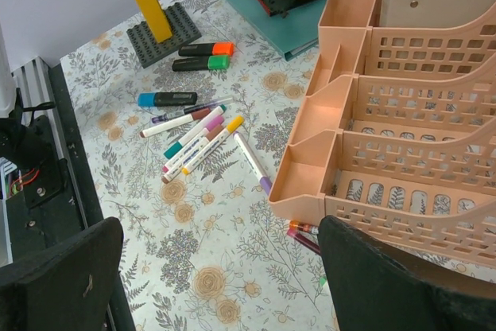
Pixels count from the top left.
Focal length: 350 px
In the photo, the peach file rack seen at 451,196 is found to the right of the gripper.
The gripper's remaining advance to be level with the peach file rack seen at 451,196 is 0.15 m.
